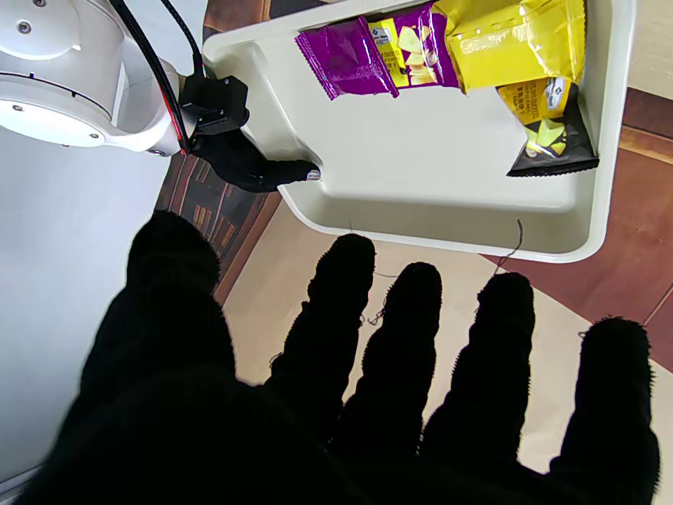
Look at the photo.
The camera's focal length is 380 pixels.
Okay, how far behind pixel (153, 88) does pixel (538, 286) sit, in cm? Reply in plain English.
Close to 38.3 centimeters.
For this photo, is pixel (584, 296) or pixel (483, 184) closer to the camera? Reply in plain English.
Pixel (483, 184), by the look of it.
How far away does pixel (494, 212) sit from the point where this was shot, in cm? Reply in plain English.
The camera is 37.1 centimeters from pixel (494, 212).
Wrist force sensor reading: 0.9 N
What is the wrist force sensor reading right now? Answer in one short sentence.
The wrist force sensor reads 0.9 N.
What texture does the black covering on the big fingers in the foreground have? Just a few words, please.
Fuzzy, fabric-like, with loose threads
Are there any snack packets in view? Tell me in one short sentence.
Yes, there are several colourful snack packets in view.
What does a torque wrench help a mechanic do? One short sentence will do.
It helps a mechanic tighten a bolt or nut to a specific torque.
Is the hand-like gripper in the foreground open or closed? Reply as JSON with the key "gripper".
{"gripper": "open"}
